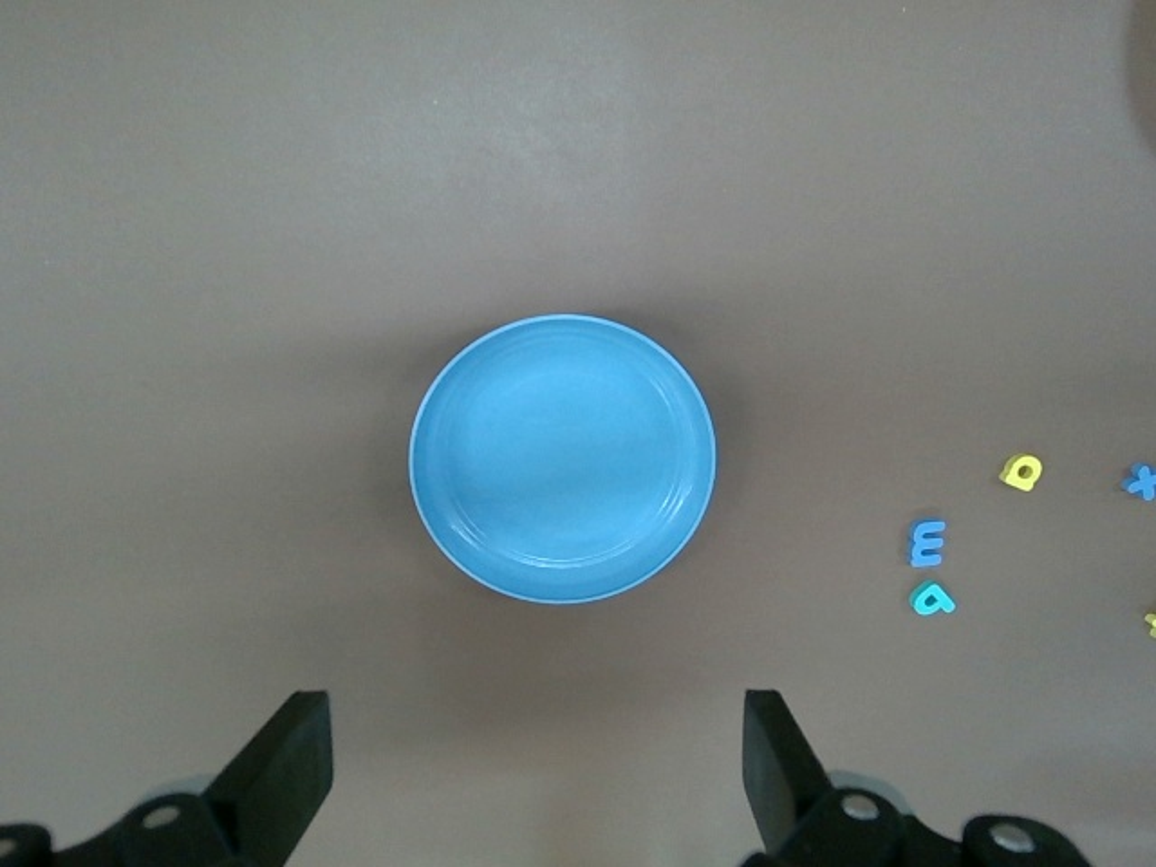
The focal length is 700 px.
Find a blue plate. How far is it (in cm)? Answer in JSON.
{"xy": [564, 441], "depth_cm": 46.8}
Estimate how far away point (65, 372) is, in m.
0.432
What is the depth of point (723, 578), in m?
0.514
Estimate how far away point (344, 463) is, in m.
0.465
